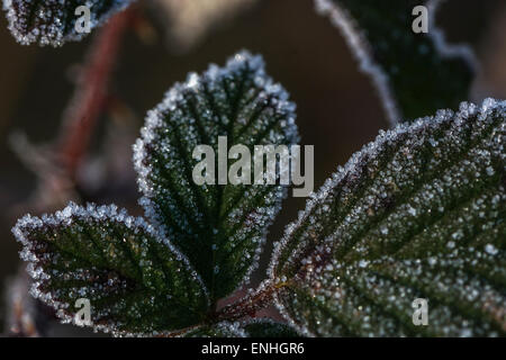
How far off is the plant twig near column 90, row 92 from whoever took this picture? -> 17.0 cm
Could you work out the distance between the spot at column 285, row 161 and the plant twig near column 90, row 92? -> 6.9 cm
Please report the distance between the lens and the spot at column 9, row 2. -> 10.7 cm
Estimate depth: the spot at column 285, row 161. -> 11.1 cm
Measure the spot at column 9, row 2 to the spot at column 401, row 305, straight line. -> 5.7 cm
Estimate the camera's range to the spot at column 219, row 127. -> 11.4 cm
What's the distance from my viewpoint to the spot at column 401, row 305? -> 10.2 cm
